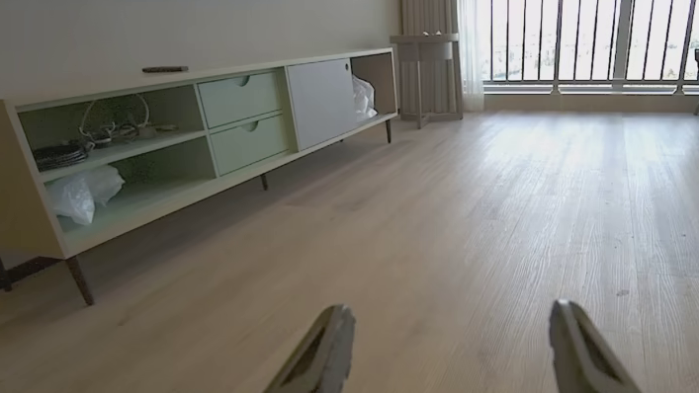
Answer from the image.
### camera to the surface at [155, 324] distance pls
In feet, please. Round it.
Maybe 4 ft.

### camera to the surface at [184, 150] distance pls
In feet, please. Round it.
Roughly 6 ft.

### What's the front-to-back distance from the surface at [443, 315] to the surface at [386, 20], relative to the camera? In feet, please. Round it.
It's 8 ft farther away.

